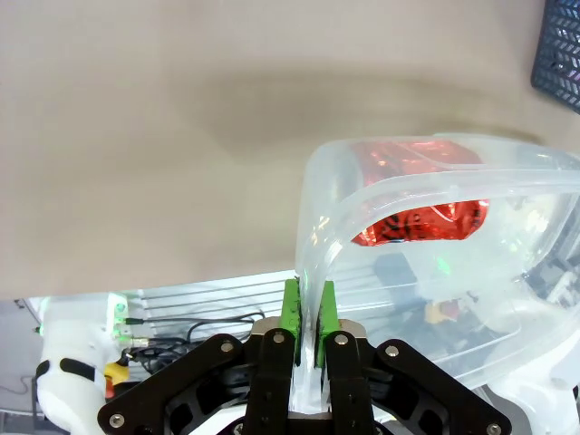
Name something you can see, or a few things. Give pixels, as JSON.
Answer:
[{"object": "red can", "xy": [424, 224]}, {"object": "basket", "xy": [316, 199]}]

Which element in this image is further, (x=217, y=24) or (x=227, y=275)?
(x=227, y=275)

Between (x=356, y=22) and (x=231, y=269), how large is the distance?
321mm

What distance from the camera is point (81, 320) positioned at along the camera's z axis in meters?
0.458

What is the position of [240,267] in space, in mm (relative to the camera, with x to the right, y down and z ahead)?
(-55, 56, 424)

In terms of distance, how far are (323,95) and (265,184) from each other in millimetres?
118

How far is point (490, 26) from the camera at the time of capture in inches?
10.55

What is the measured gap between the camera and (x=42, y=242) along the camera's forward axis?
0.946 ft

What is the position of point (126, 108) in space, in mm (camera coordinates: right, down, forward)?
(-141, -105, 261)

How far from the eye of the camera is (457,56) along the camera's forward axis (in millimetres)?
288

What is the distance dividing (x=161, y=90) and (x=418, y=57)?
25.2 centimetres

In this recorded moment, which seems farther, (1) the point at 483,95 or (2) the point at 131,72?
(1) the point at 483,95

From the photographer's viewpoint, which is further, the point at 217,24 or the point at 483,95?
the point at 483,95

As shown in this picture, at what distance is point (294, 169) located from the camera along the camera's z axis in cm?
35.6

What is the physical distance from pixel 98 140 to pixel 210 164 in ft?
0.384

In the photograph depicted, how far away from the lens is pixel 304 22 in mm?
251

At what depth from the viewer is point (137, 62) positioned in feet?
0.797

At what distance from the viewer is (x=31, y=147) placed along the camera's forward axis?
0.772 ft
